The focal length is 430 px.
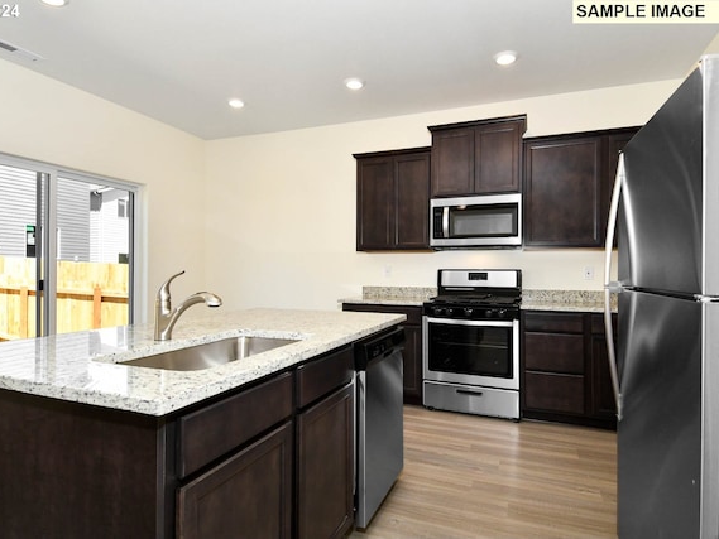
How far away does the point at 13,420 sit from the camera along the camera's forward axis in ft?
3.96

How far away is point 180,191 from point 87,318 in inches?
67.0

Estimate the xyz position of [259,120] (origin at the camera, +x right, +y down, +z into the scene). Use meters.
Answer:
(-1.05, -1.57, 4.53)

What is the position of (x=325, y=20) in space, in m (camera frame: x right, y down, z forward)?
(-0.21, -1.53, 2.63)

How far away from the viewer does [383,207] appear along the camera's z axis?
412cm

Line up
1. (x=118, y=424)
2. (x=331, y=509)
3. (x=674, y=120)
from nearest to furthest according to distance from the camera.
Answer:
(x=118, y=424) → (x=674, y=120) → (x=331, y=509)

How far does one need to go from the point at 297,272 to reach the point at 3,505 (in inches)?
145

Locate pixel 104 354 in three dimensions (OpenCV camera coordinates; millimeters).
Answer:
(-821, 273, 1394)

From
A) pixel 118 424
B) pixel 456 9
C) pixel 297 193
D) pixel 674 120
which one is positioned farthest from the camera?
pixel 297 193

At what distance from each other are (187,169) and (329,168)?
5.62 feet

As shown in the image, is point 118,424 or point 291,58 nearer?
point 118,424

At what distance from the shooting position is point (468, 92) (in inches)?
146

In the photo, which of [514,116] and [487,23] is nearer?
[487,23]

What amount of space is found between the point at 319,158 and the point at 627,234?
11.7 ft

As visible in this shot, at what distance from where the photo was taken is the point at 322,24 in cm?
267

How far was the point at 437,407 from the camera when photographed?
143 inches

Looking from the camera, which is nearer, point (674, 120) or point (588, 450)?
point (674, 120)

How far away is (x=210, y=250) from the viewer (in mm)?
5278

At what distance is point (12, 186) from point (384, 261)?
3192 mm

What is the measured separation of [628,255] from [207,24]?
269 cm

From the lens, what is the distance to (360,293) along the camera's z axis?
180 inches

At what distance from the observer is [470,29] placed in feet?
8.87

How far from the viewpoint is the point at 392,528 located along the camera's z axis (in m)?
2.02
